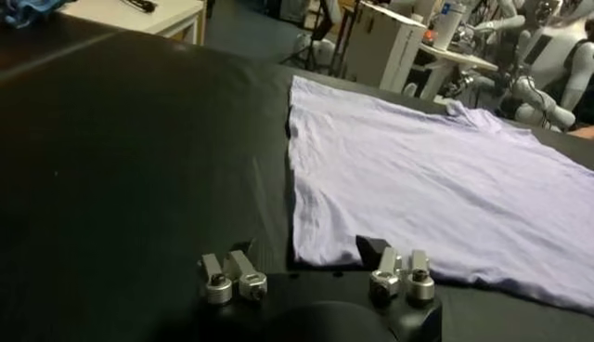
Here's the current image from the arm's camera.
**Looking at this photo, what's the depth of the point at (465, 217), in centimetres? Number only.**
32.4

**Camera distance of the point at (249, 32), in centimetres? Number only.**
439.9

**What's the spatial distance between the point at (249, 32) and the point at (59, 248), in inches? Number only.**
185.7

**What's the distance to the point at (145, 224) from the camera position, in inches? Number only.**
9.0

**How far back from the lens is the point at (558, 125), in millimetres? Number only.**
1661

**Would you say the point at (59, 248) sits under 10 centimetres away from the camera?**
No

